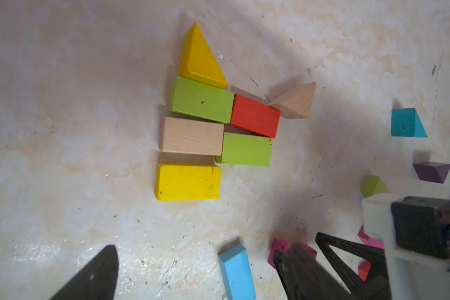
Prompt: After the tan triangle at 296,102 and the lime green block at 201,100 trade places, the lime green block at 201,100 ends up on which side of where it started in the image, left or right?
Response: right

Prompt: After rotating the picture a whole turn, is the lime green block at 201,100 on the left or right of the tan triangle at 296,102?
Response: left

